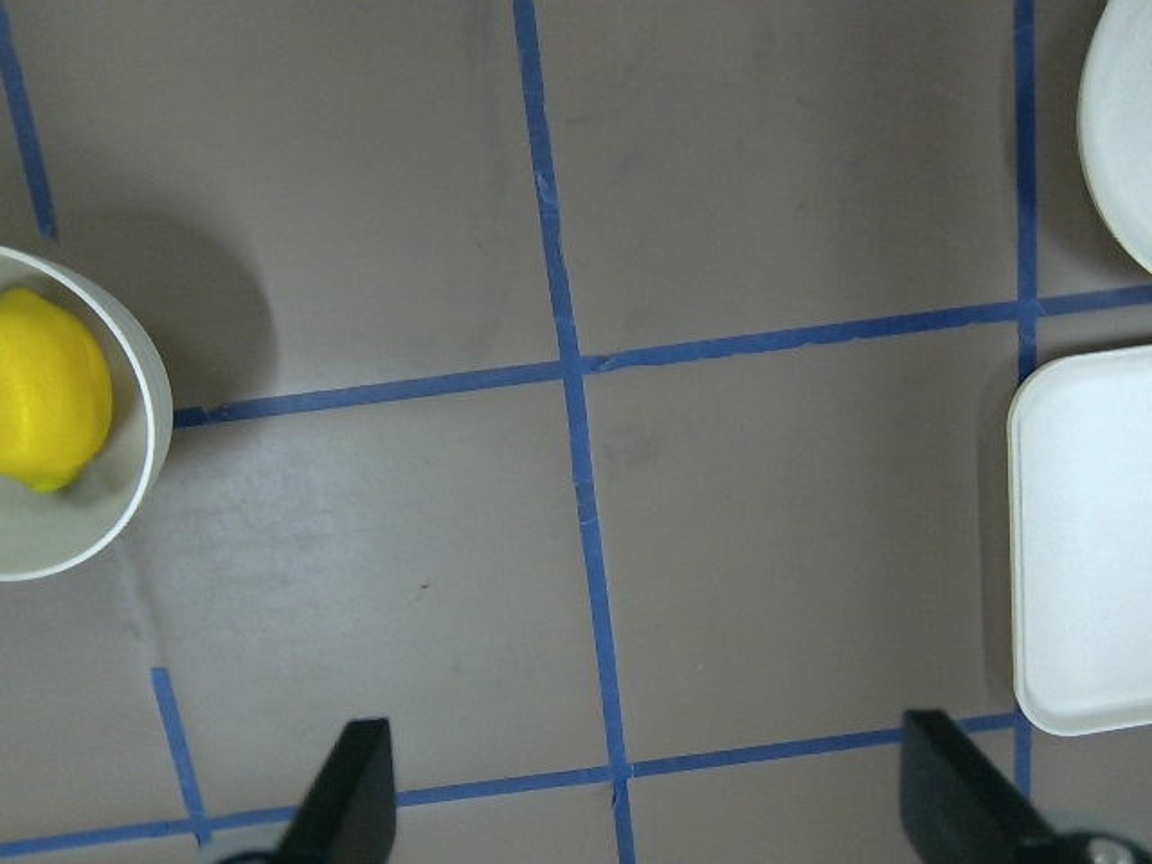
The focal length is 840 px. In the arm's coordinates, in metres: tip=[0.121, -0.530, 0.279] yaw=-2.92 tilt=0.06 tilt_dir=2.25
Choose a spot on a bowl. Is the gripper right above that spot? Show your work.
Bowl: at (49, 531)
Spot straight below the gripper: (588, 452)
Offset right in the picture ≈ -0.263 m
Offset up in the picture ≈ -0.024 m
Picture right, in the arm's axes = (cos(yaw), sin(yaw)) = (cos(-2.92), sin(-2.92)) = (-0.976, -0.220)
Picture up, in the arm's axes = (-sin(yaw), cos(yaw)) = (0.220, -0.976)
Move = offset right × picture right + offset up × picture up = -0.263 × (-0.976, -0.220) + (-0.024) × (0.220, -0.976) = (0.251, 0.081) m
Goal = tip + move = (0.121, -0.530) + (0.251, 0.081) = (0.372, -0.449) m
Length of the move = √(0.251² + 0.081²) = 0.264 m
Lined up (within 0.02 m)? 0.264 ≥ 0.02, so no
